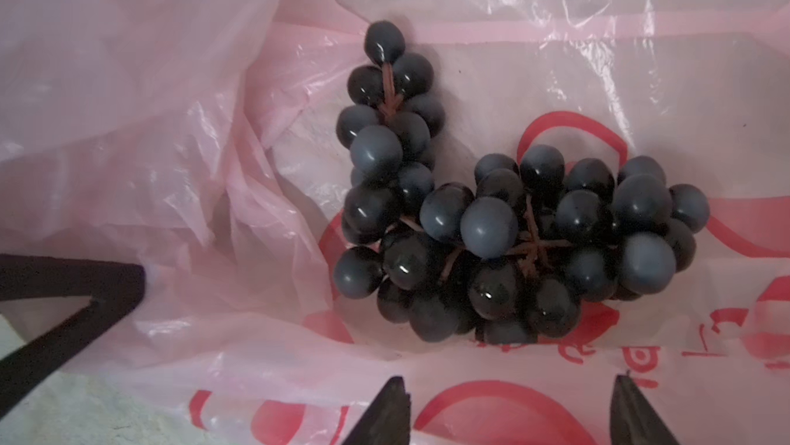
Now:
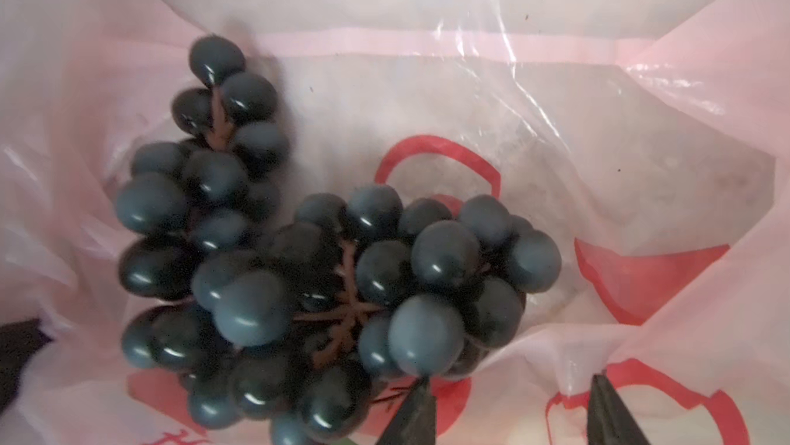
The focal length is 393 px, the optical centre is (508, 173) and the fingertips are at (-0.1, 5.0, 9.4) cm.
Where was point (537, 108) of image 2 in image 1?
[670, 79]
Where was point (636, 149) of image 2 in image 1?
[761, 109]
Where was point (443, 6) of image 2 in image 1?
out of view
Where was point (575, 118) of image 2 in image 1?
[704, 85]
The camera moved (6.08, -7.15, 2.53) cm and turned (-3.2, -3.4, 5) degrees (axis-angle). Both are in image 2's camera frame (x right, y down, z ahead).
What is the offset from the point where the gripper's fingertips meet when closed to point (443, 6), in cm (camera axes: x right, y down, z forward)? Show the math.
Match in image 1: out of view, so can't triangulate
Depth by eye: about 16.2 cm
Right of the camera: about -2.7 cm
Down from the camera: about -6.4 cm
Offset = (right, down, depth) - fingertips = (-2.7, -6.4, 16.2) - (-0.1, 5.0, 9.4) = (-2.6, -11.4, 6.8) cm
Between the fingers? no
